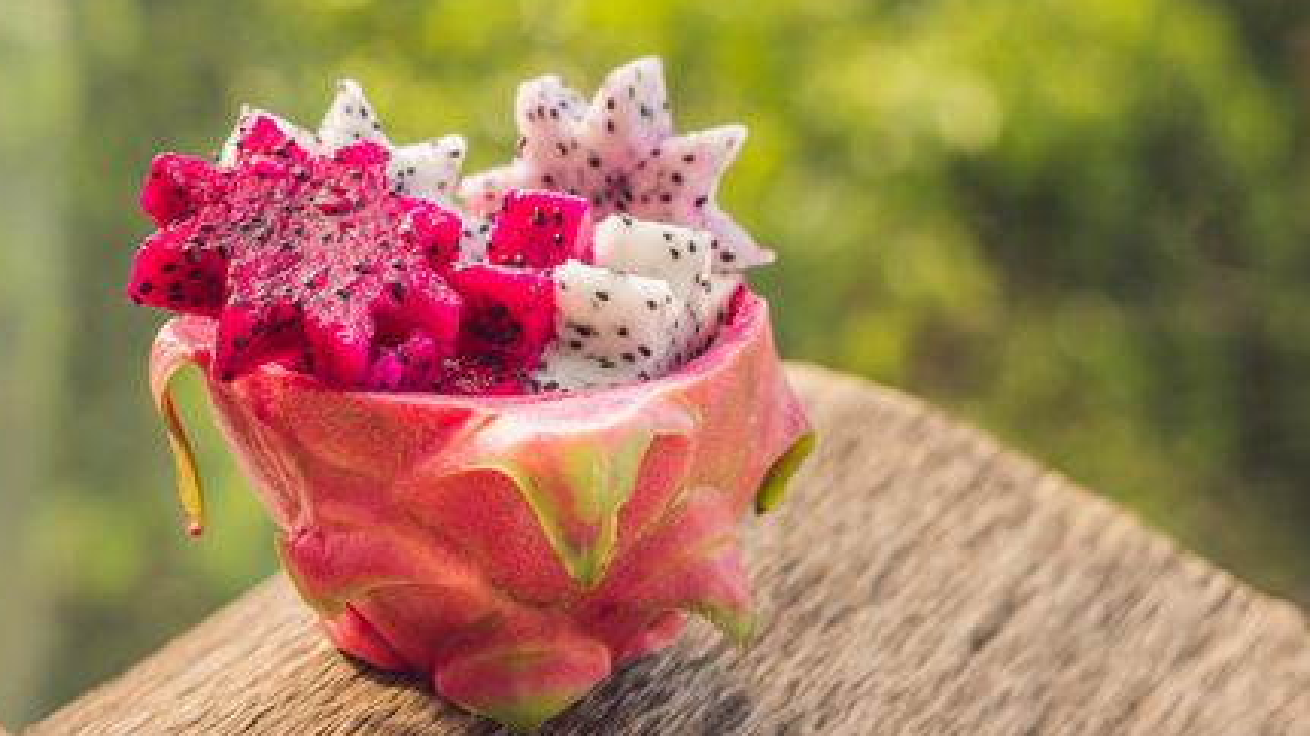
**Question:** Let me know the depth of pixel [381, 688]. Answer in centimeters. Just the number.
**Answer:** 56.3

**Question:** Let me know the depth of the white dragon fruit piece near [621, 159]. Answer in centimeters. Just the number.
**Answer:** 57.5

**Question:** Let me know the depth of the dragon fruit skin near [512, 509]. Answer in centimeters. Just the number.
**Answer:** 52.5

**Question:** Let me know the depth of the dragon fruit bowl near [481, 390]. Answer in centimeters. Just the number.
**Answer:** 53.3

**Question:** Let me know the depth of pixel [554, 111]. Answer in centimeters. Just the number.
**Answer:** 57.5

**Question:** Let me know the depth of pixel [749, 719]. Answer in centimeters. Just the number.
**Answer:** 58.1

